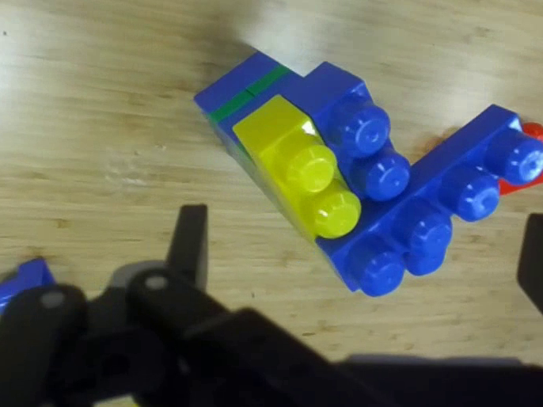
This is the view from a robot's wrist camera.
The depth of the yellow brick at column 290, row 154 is 0.273m.
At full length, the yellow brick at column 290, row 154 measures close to 0.078m.
